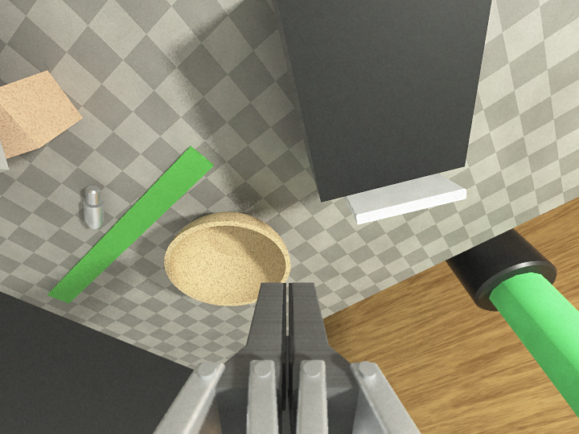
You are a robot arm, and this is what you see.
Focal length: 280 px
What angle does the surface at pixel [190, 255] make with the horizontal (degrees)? approximately 53 degrees
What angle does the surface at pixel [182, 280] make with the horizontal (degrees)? approximately 78 degrees
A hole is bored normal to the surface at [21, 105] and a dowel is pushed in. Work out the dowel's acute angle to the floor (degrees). approximately 0 degrees
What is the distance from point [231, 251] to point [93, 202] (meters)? approximately 0.118 meters
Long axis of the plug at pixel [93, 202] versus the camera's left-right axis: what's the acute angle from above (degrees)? approximately 70 degrees
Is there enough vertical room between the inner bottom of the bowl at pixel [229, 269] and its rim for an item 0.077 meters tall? no
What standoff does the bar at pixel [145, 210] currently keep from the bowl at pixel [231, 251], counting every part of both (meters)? approximately 0.023 meters
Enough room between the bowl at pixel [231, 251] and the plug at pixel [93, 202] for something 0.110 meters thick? no
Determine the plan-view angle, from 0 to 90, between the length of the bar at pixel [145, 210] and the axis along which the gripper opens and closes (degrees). approximately 42 degrees
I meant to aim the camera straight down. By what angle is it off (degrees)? approximately 38 degrees
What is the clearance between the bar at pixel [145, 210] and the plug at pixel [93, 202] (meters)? approximately 0.008 meters
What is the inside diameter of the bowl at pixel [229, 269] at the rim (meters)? approximately 0.093 meters
